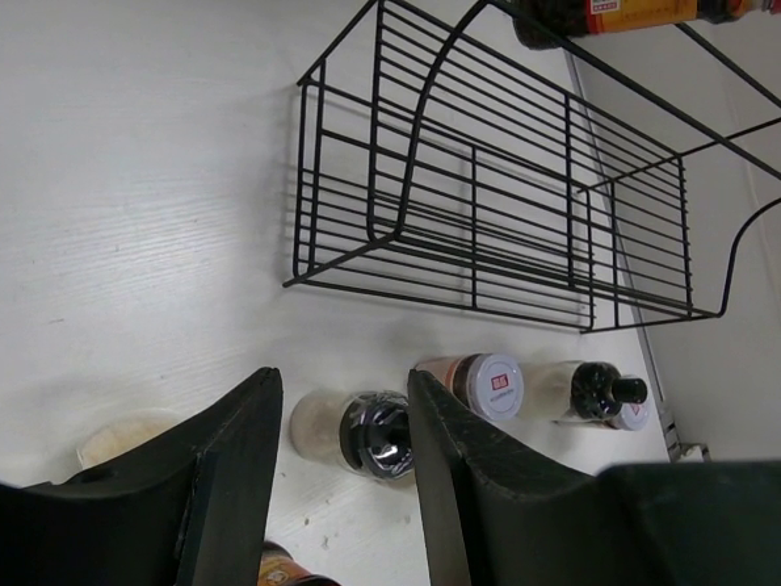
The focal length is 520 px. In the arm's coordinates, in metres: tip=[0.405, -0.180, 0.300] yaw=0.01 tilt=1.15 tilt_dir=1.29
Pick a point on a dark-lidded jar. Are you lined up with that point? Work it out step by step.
Dark-lidded jar: at (569, 19)
Spot straight below the gripper: (158, 402)
Offset right in the picture: about 0.154 m
Offset up in the picture: about 0.203 m
Picture right, in the arm's axes = (cos(yaw), sin(yaw)) = (cos(0.01), sin(0.01)) = (1.000, 0.010)
Picture up, in the arm's axes = (-sin(yaw), cos(yaw)) = (-0.010, 1.000)
Move = offset right * picture right + offset up * picture up = 0.154 * (1.000, 0.010) + 0.203 * (-0.010, 1.000) = (0.152, 0.205) m
Goal = tip + move = (0.405, -0.180) + (0.152, 0.205) = (0.557, 0.025) m
Distance to move = sqrt(0.152^2 + 0.205^2) = 0.255 m
Lined up (within 0.02 m)? 0.255 >= 0.02, so no
